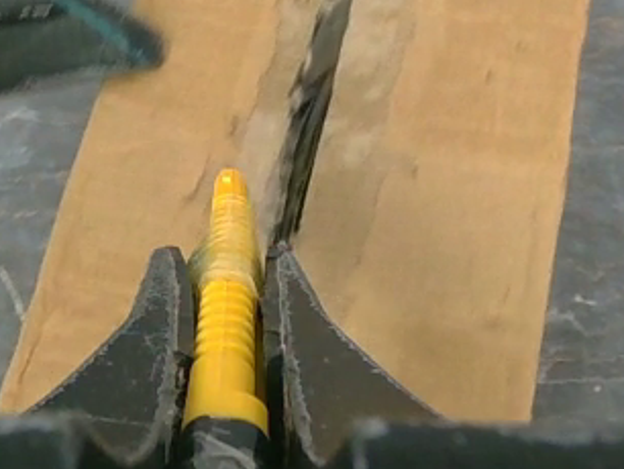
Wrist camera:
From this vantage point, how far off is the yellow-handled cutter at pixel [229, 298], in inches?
4.7 in.
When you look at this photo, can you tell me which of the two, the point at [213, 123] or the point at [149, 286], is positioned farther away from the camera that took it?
The point at [213, 123].
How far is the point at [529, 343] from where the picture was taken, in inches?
9.1 in.
